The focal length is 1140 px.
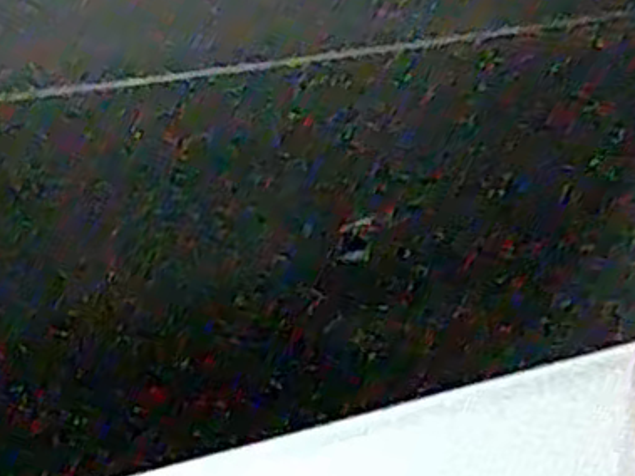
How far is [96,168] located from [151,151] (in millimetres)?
22

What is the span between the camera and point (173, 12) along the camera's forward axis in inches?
15.31

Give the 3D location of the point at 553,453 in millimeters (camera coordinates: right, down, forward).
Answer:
(76, 70, 375)

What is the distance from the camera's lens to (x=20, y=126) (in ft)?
1.327

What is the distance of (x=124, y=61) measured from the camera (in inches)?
15.66

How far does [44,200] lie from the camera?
1.379ft

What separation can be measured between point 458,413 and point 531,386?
0.028 meters

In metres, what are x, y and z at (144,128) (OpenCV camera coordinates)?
(-0.063, -0.040, 0.414)

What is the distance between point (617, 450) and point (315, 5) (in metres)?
0.177

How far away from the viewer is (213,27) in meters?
0.392

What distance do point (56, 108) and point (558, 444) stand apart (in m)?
0.208

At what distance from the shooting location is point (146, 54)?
39.6 centimetres

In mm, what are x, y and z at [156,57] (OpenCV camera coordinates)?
(-56, -63, 397)

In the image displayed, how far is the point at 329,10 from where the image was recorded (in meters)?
0.392

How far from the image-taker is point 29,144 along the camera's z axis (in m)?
0.408

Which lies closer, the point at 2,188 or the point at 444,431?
the point at 444,431

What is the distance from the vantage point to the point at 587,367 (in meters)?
0.392

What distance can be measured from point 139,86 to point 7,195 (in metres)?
0.065

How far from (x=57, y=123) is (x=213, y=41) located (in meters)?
0.065
